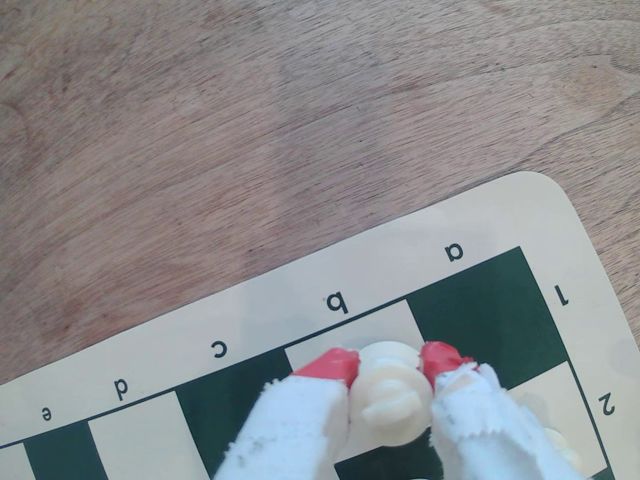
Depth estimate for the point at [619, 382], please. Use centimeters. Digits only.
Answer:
13.8
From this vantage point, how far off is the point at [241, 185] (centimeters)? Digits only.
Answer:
17.4
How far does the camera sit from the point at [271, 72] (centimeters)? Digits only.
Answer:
18.6
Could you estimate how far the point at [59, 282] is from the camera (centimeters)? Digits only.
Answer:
17.5
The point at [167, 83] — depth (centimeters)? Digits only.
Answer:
19.2
